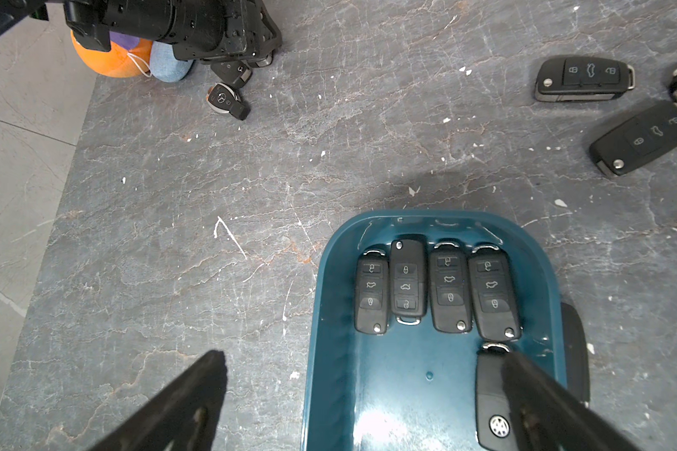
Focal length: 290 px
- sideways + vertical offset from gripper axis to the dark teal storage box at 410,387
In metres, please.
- 0.035 metres to the right, 0.157 metres down
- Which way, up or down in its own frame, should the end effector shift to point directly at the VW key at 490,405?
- down
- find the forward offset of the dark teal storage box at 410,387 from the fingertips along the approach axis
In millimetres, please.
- 92 millimetres
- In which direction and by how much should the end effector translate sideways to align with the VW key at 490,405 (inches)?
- 3.5 inches to the right
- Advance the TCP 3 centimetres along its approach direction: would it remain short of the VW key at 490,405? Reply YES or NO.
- YES
